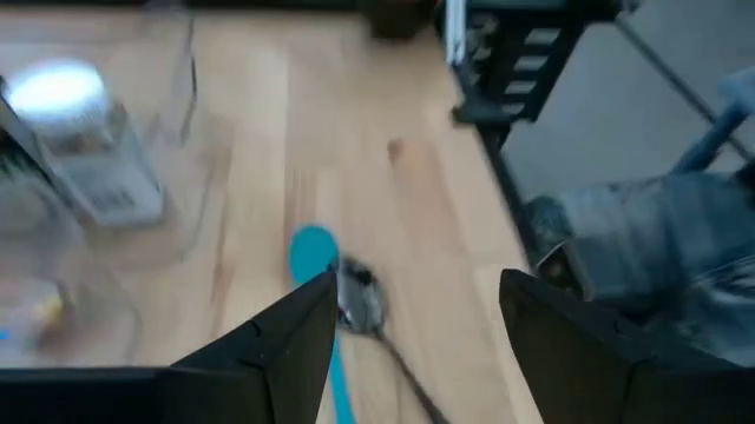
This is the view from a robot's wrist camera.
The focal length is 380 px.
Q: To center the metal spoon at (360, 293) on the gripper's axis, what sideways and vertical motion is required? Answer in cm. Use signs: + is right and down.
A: -2.4, 7.9
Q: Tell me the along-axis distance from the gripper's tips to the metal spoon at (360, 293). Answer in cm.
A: 12.4
